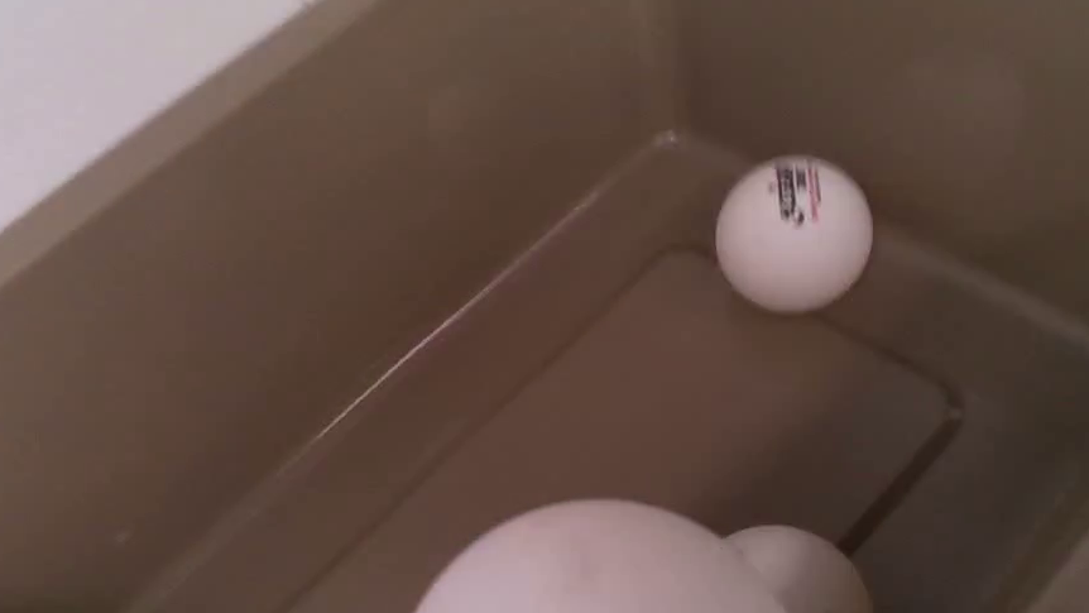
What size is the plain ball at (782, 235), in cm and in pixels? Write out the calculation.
Actual size ~ 4.3 cm
Endpoints: (716, 235), (872, 235)
Apparent size = 872 - 716 = 156 px
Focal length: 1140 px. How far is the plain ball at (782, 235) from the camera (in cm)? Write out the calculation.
Depth = focal length * actual size / apparent size = 1140 * 4.3 / 156 = 31.4 cm
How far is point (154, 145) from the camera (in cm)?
26.4
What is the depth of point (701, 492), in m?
0.309
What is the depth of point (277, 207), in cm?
28.6
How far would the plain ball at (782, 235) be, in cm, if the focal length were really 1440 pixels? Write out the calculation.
Depth = focal length * actual size / apparent size = 1440 * 4.3 / 156 = 39.7 cm
